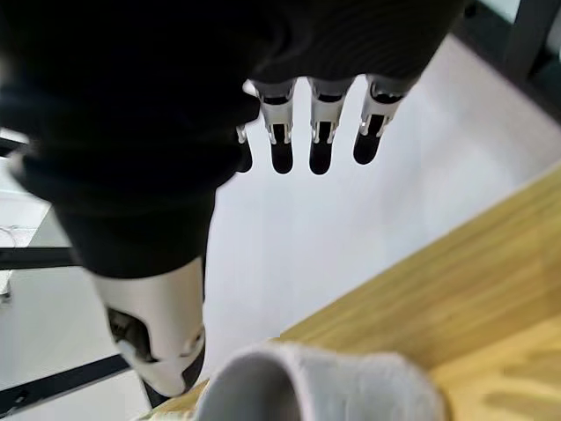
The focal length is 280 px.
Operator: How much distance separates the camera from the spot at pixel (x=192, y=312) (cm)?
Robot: 7.4 centimetres
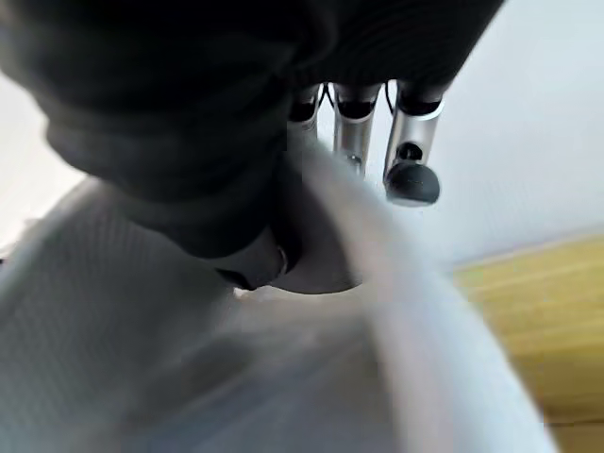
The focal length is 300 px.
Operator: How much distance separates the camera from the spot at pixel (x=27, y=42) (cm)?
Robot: 3.4 centimetres
